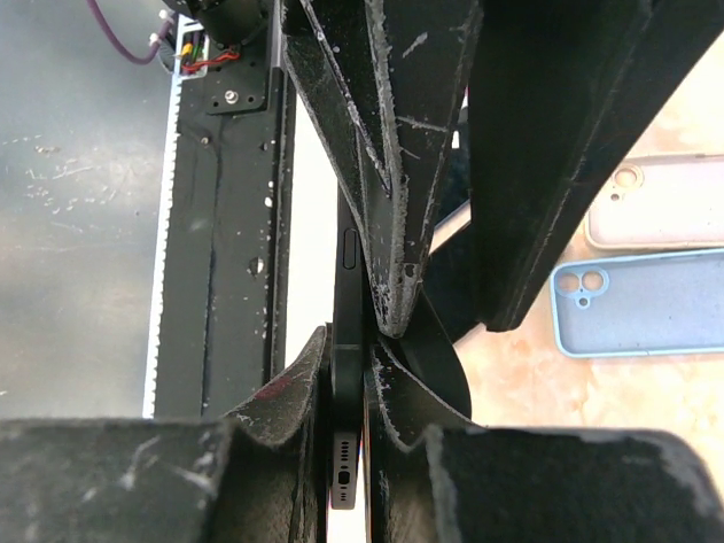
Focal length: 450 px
If you measured straight from pixel x=54, y=133 to pixel x=512, y=417 with a ruler, what would you get? Reply in plain English.
My estimate is 584 mm.

What's the depth of pixel x=504, y=68 in this frame? Reply in plain English.
Maybe 97 mm.

Is pixel x=289, y=133 further away from the camera than pixel x=680, y=97?
Yes

Identify whichever of pixel x=54, y=133 and pixel x=262, y=203 lies farther from the camera. Reply in plain English.
Pixel x=54, y=133 is further.

